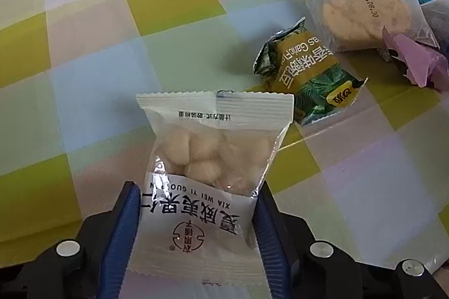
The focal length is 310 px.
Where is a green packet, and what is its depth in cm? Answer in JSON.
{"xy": [295, 63], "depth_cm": 14.4}
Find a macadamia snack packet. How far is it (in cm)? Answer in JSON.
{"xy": [215, 147], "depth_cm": 12.4}
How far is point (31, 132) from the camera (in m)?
0.149
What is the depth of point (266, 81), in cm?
16.5
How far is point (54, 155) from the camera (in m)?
0.143
